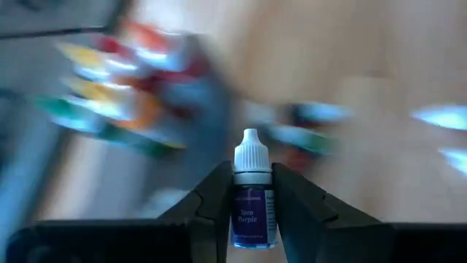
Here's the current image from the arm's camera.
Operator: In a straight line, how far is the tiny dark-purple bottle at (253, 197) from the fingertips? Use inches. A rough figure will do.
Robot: Estimated at 1 in.
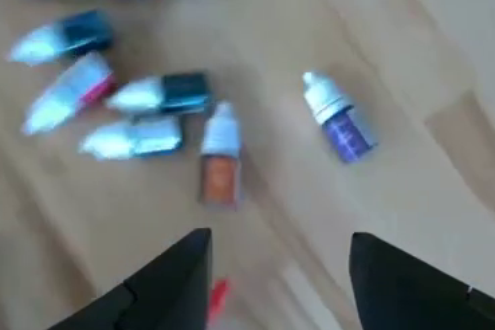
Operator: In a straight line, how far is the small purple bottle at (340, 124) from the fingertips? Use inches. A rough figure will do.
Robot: Estimated at 4 in.
